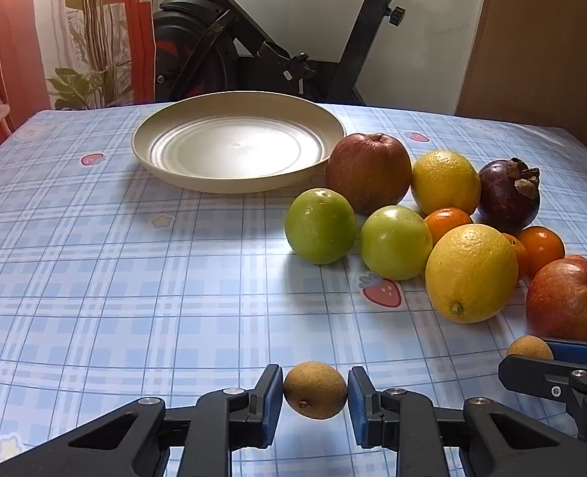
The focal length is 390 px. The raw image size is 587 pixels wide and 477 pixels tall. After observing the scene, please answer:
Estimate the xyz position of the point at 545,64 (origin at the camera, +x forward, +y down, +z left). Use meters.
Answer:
(0.506, -0.313, -0.420)

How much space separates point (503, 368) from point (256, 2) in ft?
4.62

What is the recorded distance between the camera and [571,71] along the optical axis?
48.8cm

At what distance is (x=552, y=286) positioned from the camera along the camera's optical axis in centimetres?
18.7

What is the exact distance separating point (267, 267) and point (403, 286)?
88 millimetres

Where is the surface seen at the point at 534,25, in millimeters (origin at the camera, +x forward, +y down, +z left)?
(474, -371, -388)

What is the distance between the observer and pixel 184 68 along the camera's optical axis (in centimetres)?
110.9

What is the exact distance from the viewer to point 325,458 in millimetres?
153

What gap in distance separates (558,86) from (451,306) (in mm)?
582

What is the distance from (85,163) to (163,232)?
0.515 ft

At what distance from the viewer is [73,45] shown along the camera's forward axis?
0.75m

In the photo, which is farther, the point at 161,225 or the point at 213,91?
the point at 213,91

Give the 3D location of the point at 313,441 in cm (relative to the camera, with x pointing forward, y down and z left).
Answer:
(16.0, 9.3, -0.9)

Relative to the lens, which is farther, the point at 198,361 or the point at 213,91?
the point at 213,91

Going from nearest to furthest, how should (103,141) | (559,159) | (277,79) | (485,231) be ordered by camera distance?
(485,231) < (103,141) < (559,159) < (277,79)

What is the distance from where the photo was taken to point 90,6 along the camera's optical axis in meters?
0.74

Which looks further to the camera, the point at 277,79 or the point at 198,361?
the point at 277,79

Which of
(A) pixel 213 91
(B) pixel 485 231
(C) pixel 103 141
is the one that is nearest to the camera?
(B) pixel 485 231

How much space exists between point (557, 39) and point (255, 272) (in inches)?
24.82

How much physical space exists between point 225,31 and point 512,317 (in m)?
1.09

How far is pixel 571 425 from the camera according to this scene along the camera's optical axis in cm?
16.0

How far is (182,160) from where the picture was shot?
1.084ft

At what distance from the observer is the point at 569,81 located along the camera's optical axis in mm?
500
